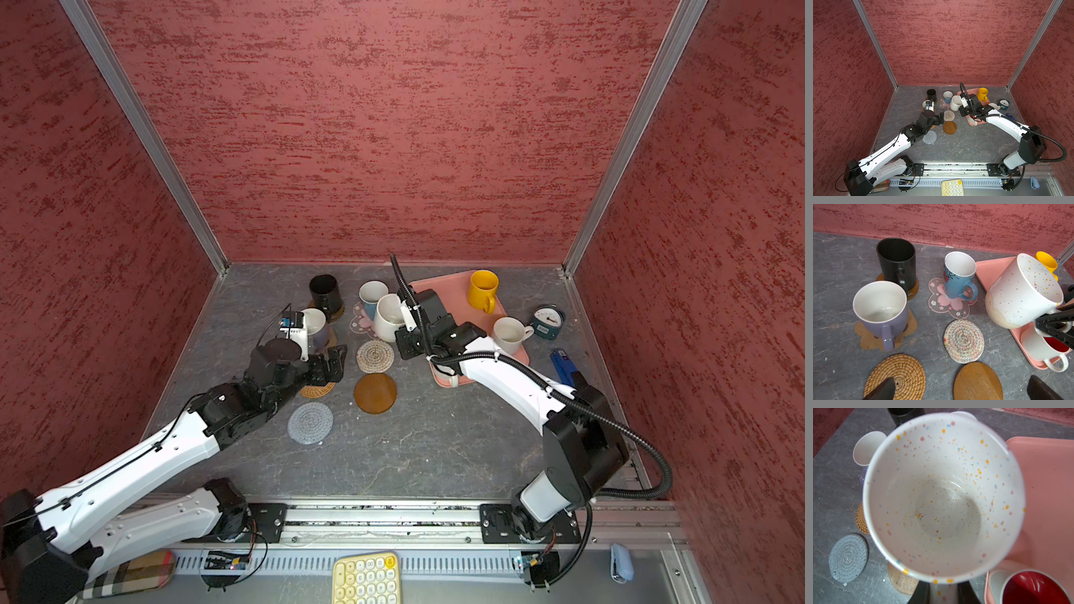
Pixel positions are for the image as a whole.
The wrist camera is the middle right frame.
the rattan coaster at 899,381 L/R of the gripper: left
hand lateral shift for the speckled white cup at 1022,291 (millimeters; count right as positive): 83
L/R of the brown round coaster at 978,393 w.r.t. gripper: right
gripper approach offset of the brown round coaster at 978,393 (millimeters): 114
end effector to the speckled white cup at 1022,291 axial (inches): 4.2
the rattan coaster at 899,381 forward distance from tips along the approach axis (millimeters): 116
